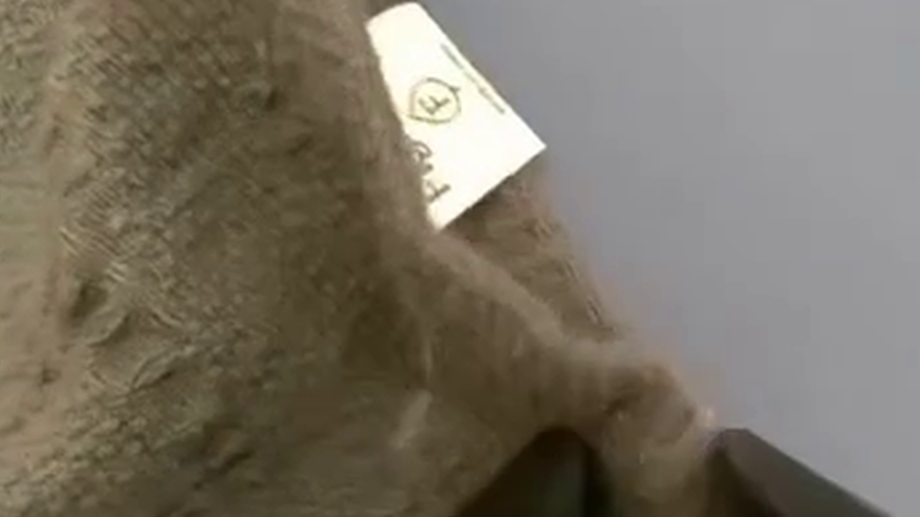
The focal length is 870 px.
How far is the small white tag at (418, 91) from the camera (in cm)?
11.9
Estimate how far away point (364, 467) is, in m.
0.107
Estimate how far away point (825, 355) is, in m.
0.114
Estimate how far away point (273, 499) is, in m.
0.105
